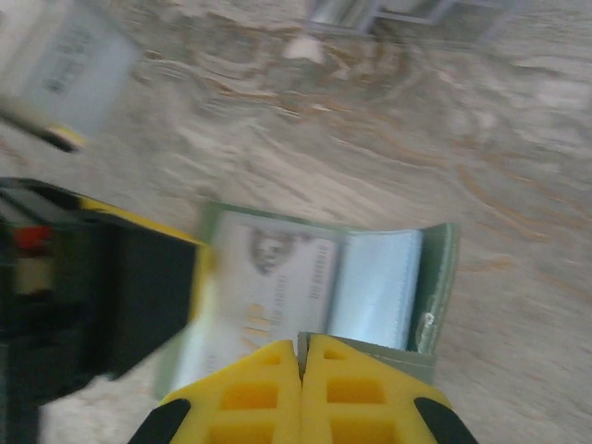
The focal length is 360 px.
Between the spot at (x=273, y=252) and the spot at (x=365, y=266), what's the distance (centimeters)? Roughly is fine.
About 5 cm.
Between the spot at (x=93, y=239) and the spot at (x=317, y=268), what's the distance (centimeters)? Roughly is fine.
About 10 cm.
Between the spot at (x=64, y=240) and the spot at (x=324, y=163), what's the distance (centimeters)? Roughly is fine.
About 13 cm.
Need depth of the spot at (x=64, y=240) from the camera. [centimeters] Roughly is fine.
About 10 cm.
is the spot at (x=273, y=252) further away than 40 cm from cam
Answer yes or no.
No.
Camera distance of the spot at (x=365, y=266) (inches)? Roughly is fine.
About 7 in.
